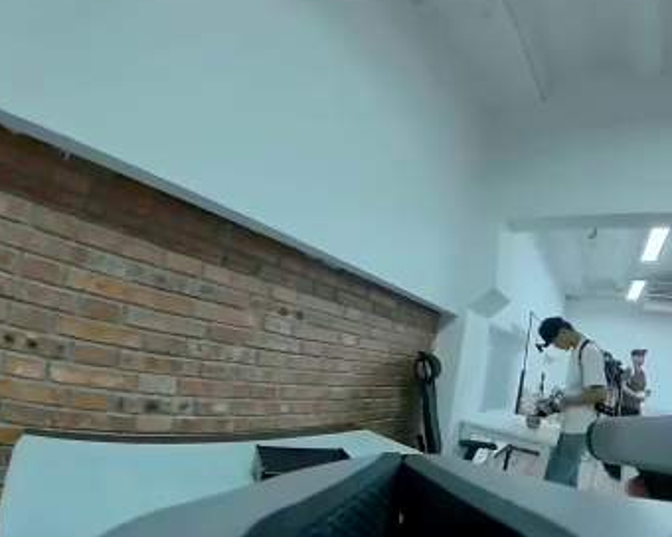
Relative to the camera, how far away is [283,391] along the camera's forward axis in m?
1.037

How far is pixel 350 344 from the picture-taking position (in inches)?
50.32

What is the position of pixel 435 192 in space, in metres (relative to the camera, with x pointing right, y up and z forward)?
(0.523, 0.422, 1.537)

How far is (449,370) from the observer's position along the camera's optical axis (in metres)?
1.621

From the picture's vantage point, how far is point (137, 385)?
2.396ft

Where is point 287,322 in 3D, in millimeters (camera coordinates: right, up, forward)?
(-178, -193, 1073)

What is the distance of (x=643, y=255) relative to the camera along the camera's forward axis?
8.624 ft

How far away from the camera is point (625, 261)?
3.251 meters

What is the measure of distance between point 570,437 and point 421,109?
76.13 inches

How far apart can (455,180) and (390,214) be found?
0.717 metres

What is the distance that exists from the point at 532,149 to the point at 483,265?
95.5cm

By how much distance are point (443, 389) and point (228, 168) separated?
1573 millimetres

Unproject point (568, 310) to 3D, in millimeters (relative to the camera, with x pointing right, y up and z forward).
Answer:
(4483, -724, 4660)

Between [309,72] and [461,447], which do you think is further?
[461,447]

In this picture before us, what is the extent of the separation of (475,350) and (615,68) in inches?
93.66

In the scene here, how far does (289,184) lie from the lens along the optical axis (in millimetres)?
943

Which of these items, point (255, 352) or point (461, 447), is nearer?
point (255, 352)

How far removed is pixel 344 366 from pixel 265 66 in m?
1.157

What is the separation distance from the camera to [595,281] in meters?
4.062

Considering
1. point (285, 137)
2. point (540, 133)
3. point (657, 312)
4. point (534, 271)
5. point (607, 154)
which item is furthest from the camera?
point (657, 312)

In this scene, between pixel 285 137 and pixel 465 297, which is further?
pixel 465 297

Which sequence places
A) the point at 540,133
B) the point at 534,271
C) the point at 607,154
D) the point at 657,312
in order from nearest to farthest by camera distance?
the point at 607,154 < the point at 540,133 < the point at 534,271 < the point at 657,312

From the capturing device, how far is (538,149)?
5.688ft
